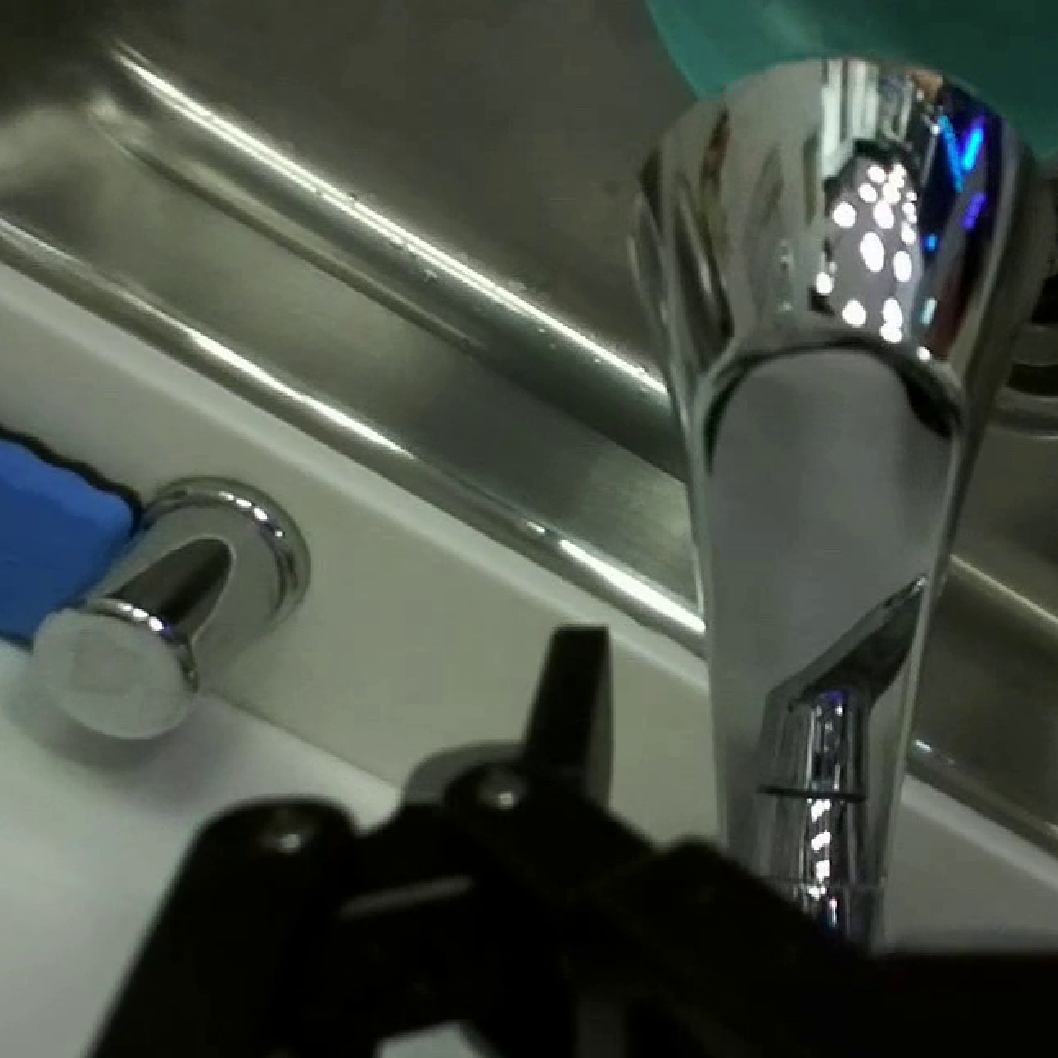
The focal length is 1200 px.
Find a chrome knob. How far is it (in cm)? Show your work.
Location: (203, 585)
Edge pixels: (65, 712), (275, 502)
Size in the image = √((275 − 65)² + (712 − 502)²) = 297 px
True size ≈ 8.0 cm
Depth = focal length × true size / size in the image = 1200 × 8.0 / 297 = 32.3 cm
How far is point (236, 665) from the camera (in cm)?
38.6
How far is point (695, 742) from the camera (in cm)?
38.9
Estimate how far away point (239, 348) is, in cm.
36.8
